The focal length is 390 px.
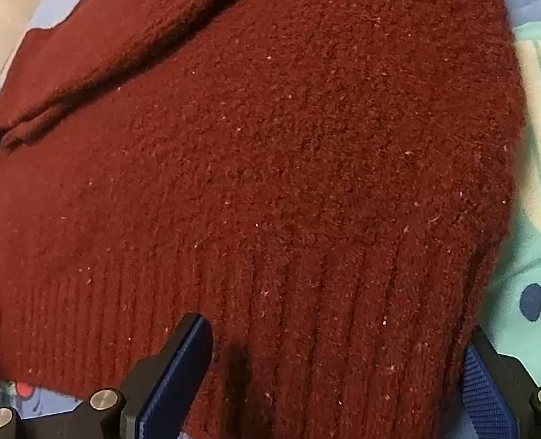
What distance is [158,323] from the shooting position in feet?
0.506

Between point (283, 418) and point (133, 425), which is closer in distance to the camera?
point (133, 425)

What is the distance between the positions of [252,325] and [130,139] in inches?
5.12

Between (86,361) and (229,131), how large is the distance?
0.440 feet

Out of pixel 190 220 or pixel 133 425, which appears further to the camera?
pixel 190 220

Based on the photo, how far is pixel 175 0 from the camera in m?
0.211

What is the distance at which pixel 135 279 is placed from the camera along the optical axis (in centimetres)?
16.9

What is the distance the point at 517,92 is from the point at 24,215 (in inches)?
12.53

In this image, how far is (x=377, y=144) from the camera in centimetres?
12.0

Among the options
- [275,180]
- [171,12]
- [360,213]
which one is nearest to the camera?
[360,213]

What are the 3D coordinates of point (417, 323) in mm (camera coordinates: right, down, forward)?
(37, 27, 94)

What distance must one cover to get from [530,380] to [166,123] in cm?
18.2

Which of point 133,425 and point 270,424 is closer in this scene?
point 133,425

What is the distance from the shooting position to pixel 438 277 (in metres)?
0.093

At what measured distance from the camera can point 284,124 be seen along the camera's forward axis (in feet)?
0.473

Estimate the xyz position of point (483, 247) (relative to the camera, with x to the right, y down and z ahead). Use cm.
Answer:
(5.4, 0.8, 9.1)

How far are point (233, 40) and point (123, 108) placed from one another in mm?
83

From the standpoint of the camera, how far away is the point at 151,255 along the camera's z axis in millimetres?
166

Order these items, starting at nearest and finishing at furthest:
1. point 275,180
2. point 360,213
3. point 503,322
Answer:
point 503,322 → point 360,213 → point 275,180

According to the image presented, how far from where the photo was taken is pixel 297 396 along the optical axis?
0.111 m

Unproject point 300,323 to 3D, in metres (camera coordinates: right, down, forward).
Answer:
(0.009, 0.032, 0.118)

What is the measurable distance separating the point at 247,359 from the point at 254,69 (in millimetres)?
117

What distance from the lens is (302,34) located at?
15.5cm
